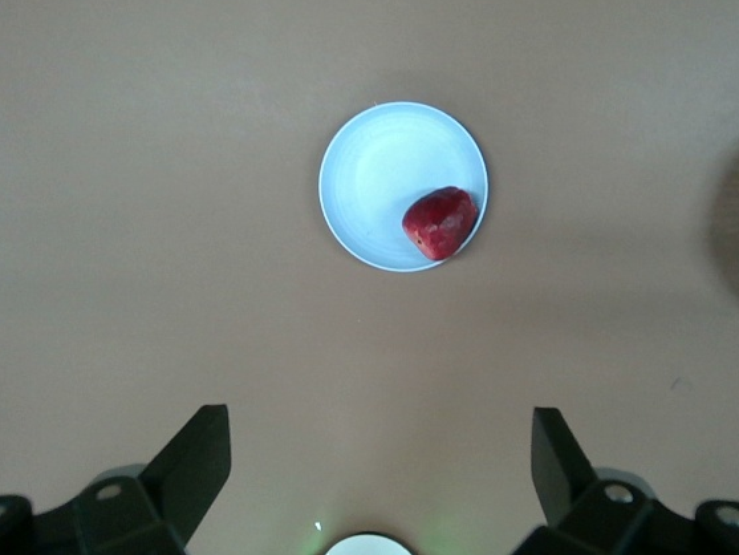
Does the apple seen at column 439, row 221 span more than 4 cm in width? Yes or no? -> Yes.
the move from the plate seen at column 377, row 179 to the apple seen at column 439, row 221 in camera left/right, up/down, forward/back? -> Right by 7.2 cm, down by 5.3 cm, back by 6.4 cm.
